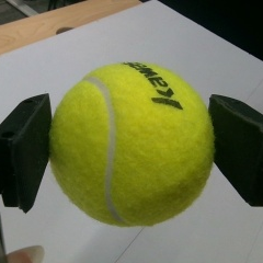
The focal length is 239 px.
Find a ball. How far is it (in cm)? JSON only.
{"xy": [131, 144], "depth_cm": 6.5}
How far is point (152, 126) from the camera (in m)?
0.065
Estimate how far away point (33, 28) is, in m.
0.440
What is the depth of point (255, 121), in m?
0.078
